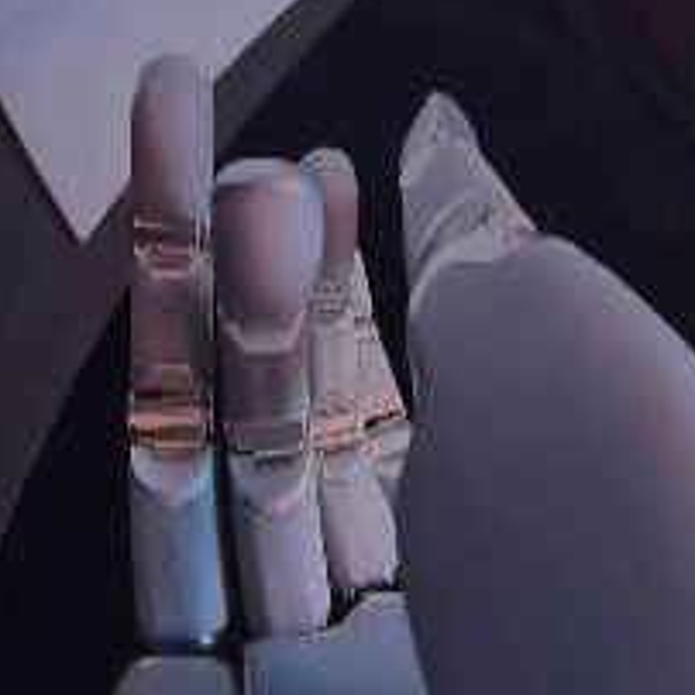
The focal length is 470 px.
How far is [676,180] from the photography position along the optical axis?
77.0 centimetres

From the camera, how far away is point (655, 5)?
2.968 feet

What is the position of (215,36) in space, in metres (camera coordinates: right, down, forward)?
(-0.082, -0.137, 0.241)

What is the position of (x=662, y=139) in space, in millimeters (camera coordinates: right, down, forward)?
(657, -362, 793)

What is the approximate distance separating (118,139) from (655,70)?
1.12 metres

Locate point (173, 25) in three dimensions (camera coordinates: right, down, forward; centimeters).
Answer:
(-9.2, -12.2, 20.6)

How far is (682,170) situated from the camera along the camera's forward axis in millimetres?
778

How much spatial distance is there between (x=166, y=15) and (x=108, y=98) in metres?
0.04

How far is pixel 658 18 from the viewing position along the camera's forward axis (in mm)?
892

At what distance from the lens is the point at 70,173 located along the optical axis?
7.84 inches

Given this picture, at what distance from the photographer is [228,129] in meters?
0.32

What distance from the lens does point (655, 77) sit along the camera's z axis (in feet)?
2.74

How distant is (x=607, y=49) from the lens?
0.84 meters

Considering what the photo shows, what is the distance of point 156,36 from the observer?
0.656 feet
